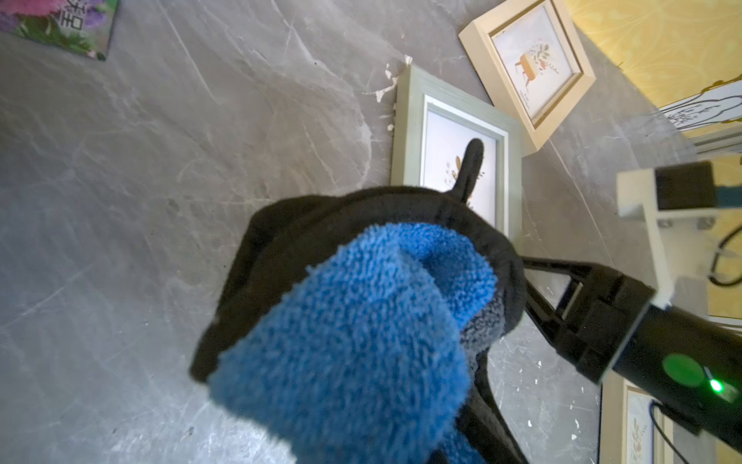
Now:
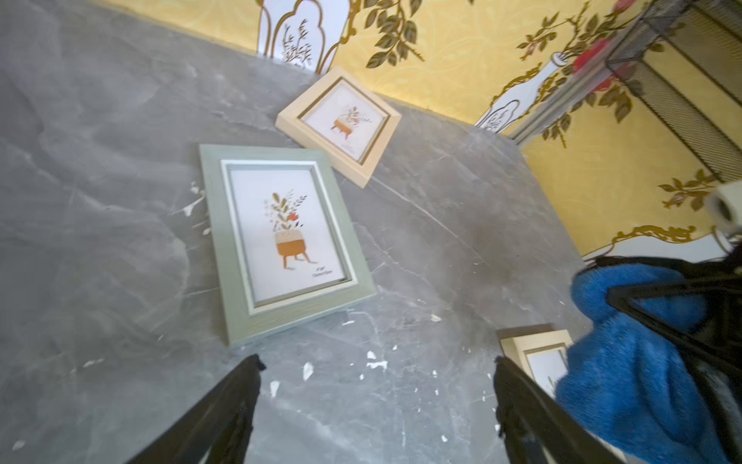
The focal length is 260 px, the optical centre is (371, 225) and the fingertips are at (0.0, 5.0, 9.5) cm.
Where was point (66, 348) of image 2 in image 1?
[272, 196]
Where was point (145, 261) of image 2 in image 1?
[338, 137]
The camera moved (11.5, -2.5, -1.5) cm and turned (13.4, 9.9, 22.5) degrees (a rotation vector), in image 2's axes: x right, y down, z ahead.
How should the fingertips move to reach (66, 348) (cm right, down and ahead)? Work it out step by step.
Match in image 1: (272, 196)
Lens distortion: small
Without the rotation = (272, 196) rotated by (-13.4, -9.9, -22.5) degrees = (223, 310)
Disparity in x = 223 - 66 = 157 px
Pixels from centre = 223 - 371 = -148 px
Depth = (focal length * move right - pixels from centre * move ahead) / disparity = (260 * 11.5 - (-148) * (-1.5)) / 157 = (2990 - 222) / 157 = 2768 / 157 = 17.6 cm
Right of the camera: about -20.8 cm
Down from the camera: about 7.8 cm
From the fingertips = (right, down, depth) - fingertips = (-20.8, 7.8, 17.6) - (0.0, 5.0, 9.5) = (-20.8, 2.8, 8.1) cm
Between the fingers? no
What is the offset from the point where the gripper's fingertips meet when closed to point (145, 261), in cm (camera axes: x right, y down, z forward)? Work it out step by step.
Match in image 1: (338, 137)
Lens distortion: small
Without the rotation = (338, 137) rotated by (-13.4, -9.9, -22.5) degrees = (274, 225)
Disparity in x = 274 - 145 = 129 px
Pixels from centre = 274 - 371 = -97 px
Depth = (focal length * move right - pixels from centre * move ahead) / disparity = (260 * 11.5 - (-97) * (-1.5)) / 129 = (2990 - 145.5) / 129 = 2844.5 / 129 = 22.1 cm
Right of the camera: about -19.3 cm
Down from the camera: about 2.9 cm
From the fingertips = (right, down, depth) - fingertips = (-19.3, 2.9, 22.1) - (0.0, 5.0, 9.5) = (-19.3, -2.1, 12.6) cm
Between the fingers? no
